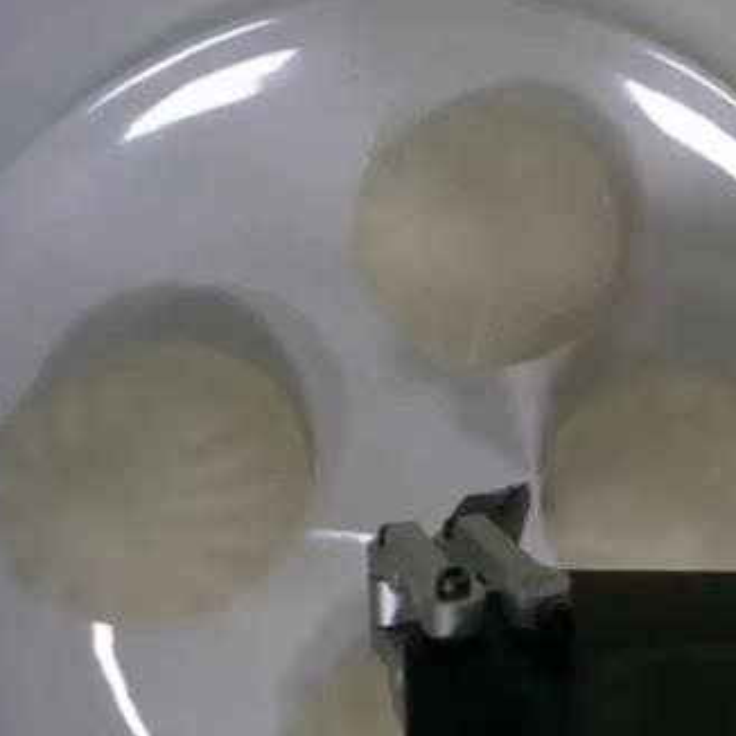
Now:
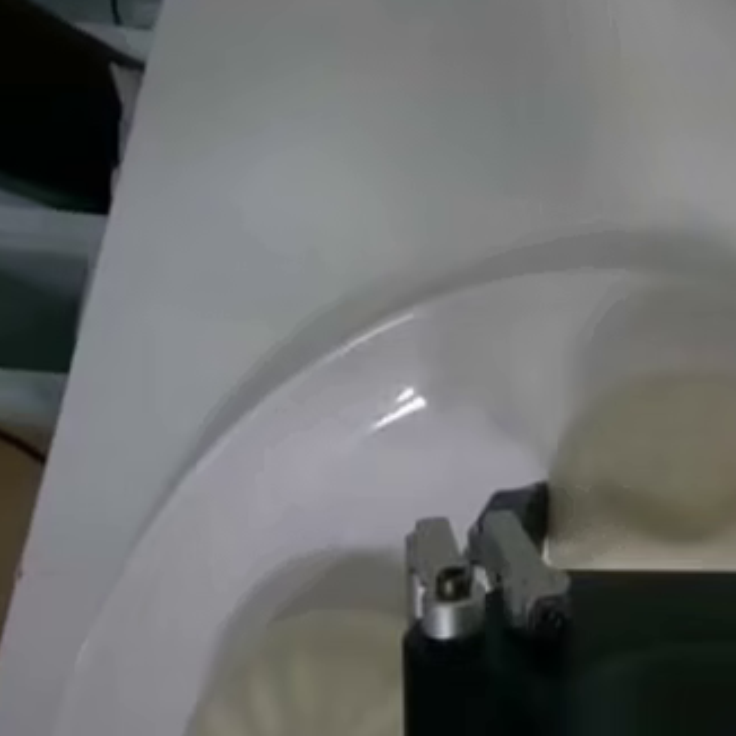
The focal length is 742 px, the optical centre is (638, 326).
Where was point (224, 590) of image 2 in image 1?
[44, 326]
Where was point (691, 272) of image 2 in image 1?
[558, 18]
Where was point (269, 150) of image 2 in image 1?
out of view
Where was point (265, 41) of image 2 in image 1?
out of view
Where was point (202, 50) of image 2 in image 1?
out of view
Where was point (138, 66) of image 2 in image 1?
out of view
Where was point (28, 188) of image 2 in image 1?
out of view
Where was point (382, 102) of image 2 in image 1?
out of view
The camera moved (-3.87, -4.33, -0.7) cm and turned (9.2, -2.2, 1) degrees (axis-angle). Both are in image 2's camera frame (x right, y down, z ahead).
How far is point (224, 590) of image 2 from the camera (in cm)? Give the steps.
In image 1: (44, 326)
Lens distortion: too large to triangulate
Estimated depth: about 22.7 cm
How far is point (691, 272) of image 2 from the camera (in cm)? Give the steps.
In image 1: (558, 18)
Lens distortion: small
With the camera's turn undone = (558, 18) rotated by (-9.2, 2.2, -1) degrees = (586, 152)
Parallax in y = 152 - 272 = -120 px
Pixels from centre = 152 - 326 = -174 px
Depth = (focal length * move down - pixels from centre * move ahead) / parallax = (742 * (-4.33) - (-174) * (-0.7)) / (-120) = (-3212.86 - 121.8) / (-120) = -3334.66 / (-120) = 27.8 cm
